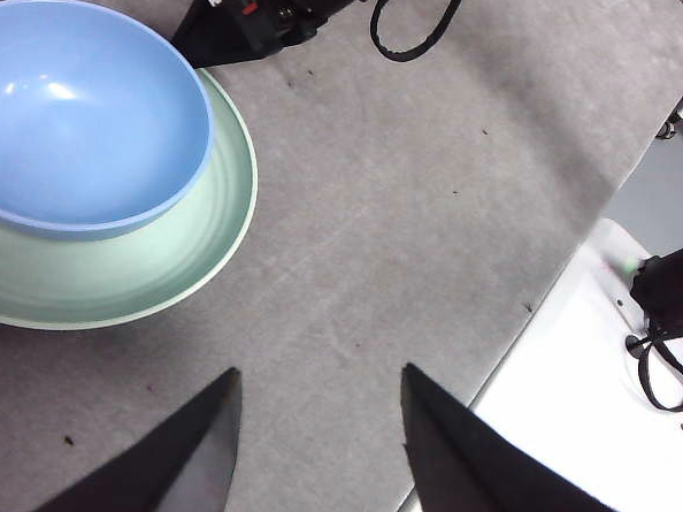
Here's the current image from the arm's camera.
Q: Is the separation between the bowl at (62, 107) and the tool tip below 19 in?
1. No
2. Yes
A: 2
